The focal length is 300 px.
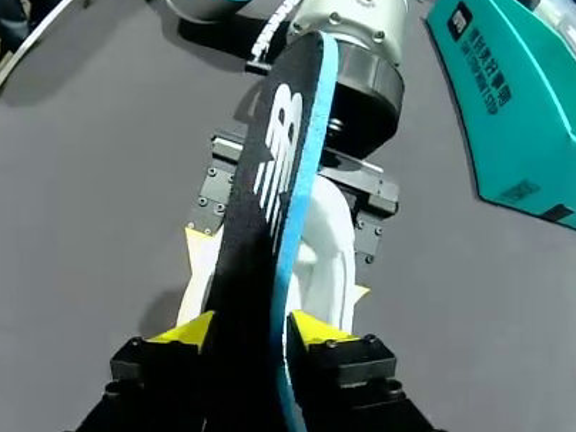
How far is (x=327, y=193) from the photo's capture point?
124 mm

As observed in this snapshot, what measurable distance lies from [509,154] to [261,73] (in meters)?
0.261

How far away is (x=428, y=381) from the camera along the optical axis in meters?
0.216

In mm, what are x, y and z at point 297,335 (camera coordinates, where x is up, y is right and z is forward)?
(-40, 4, 97)

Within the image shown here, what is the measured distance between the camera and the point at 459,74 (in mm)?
340

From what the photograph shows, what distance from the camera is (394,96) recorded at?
0.136 meters

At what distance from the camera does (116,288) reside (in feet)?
0.651

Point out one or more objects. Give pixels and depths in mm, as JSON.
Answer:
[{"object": "dark insole", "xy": [278, 176], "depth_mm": 105}]

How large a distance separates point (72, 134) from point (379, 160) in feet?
1.003

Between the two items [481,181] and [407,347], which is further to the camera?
[481,181]

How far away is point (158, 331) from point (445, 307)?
24.3 cm

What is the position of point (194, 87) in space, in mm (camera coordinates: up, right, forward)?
(130, -92, 276)

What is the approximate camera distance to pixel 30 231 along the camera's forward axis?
0.195 meters

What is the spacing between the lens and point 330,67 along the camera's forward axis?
9.6 cm

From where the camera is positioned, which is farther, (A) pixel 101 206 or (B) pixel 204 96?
(B) pixel 204 96

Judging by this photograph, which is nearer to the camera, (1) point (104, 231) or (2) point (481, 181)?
(1) point (104, 231)

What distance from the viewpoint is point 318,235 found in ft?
0.452

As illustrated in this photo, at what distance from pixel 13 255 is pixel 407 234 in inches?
14.07
